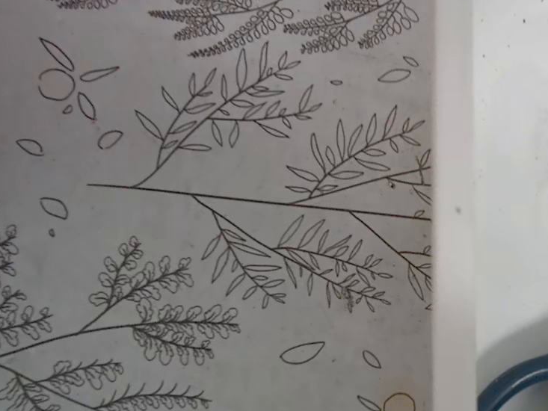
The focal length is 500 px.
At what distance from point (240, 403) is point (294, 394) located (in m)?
0.01

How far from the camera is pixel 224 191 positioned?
0.470 ft

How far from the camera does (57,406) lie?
0.14 metres

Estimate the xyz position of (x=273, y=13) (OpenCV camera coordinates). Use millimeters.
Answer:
(2, -47, 151)

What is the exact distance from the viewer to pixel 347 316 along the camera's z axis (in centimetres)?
13.1

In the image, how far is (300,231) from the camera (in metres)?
0.14

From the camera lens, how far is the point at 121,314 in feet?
0.46

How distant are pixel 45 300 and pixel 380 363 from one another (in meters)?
0.08

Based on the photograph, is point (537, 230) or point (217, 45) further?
point (217, 45)

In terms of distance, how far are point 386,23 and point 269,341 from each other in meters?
0.09

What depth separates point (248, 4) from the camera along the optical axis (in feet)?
0.50

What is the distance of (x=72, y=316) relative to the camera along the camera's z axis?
143 mm

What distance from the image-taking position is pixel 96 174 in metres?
0.15

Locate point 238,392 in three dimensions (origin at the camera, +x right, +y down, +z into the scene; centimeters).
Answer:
(-0.9, 4.4, 13.3)

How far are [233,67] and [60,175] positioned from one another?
49mm

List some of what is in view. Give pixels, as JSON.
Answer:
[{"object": "storage box", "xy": [454, 233]}]

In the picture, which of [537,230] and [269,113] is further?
[269,113]
